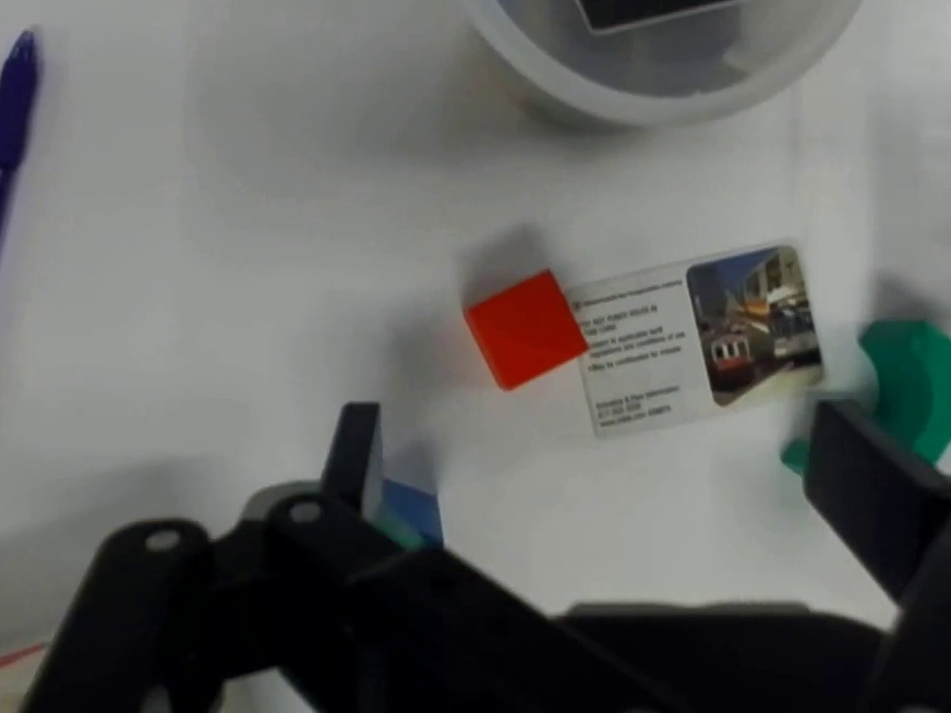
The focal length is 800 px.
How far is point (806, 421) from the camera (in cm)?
27.9
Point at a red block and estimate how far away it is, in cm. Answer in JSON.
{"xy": [522, 324], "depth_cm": 25.1}
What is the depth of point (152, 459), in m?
0.274
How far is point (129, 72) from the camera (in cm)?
27.8
